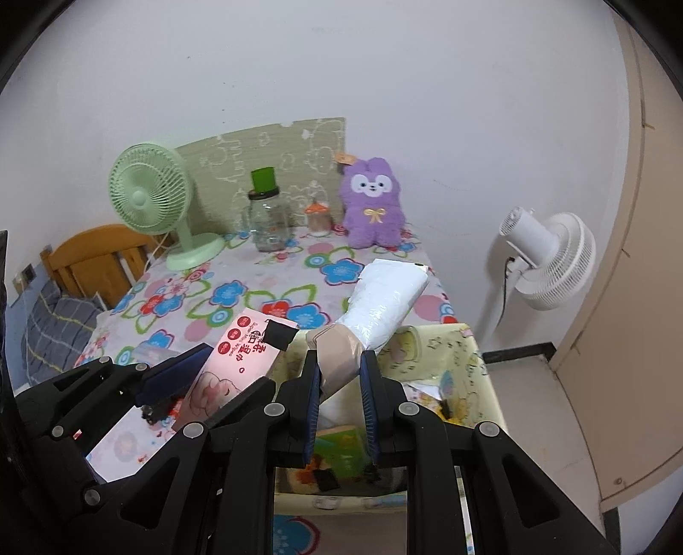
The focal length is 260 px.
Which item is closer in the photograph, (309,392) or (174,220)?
(309,392)

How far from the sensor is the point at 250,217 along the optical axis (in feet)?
1.746

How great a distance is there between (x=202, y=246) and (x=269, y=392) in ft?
1.942

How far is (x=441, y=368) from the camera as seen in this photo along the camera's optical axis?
0.257 metres

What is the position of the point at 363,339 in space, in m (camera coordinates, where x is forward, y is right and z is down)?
(0.121, 0.011, 0.022)

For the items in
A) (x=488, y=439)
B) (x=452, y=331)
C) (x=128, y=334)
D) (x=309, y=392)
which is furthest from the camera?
(x=128, y=334)

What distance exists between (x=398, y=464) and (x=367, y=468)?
0.149 meters

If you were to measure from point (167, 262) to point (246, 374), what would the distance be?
0.600 metres

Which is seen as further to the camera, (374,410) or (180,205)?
(180,205)

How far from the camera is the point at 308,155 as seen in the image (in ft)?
1.893

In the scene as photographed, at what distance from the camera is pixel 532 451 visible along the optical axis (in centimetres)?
71.8

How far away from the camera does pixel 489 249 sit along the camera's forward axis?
0.719 m

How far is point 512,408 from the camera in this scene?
904 mm

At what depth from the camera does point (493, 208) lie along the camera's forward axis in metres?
0.637

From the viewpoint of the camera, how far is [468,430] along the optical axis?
71 millimetres

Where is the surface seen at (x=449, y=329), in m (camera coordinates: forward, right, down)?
(0.232, 0.104, 0.035)

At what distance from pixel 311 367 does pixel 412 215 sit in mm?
646

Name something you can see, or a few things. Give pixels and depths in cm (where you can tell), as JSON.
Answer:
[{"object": "purple plush bunny", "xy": [373, 209], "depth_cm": 53.0}, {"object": "wooden chair", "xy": [94, 260]}, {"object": "white plastic-wrapped tissue pack", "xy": [384, 299], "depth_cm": 13.3}, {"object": "white floor fan", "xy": [546, 260], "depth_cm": 50.9}, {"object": "yellow patterned fabric basket", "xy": [474, 363], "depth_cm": 20.1}]
